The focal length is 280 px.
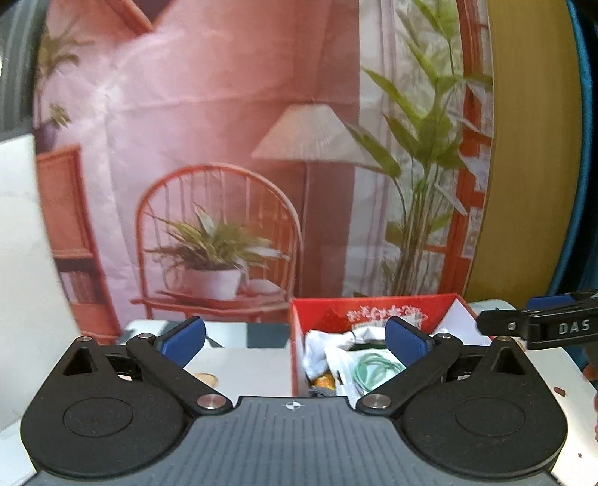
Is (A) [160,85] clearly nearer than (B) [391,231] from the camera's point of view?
Yes

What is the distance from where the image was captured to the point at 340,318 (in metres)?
0.434

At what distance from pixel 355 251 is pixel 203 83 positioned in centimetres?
50.2

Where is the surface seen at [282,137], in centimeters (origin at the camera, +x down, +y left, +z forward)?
(-22.8, 2.3, 52.3)

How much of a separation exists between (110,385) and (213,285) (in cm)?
61.8

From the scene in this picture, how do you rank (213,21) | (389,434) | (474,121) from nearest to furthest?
(389,434)
(213,21)
(474,121)

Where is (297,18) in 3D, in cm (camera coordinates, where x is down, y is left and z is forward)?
(-47.3, -0.7, 41.9)

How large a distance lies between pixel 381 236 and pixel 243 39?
1.744ft

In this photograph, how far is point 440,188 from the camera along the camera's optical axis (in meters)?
0.579

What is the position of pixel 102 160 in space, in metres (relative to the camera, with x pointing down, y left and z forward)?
(-0.208, 0.440, 0.504)

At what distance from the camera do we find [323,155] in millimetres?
544

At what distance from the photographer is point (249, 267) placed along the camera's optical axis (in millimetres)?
641

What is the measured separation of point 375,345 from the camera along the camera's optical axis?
393 millimetres

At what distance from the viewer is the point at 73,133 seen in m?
0.465

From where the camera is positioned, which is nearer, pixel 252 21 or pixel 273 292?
pixel 252 21

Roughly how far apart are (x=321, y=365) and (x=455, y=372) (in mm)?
298

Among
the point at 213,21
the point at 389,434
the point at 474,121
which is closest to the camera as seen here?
the point at 389,434

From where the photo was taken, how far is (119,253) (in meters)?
0.601

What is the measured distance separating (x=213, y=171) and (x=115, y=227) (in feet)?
0.945

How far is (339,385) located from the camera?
1.047ft

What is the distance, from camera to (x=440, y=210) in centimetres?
60.1

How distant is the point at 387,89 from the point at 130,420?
0.624m
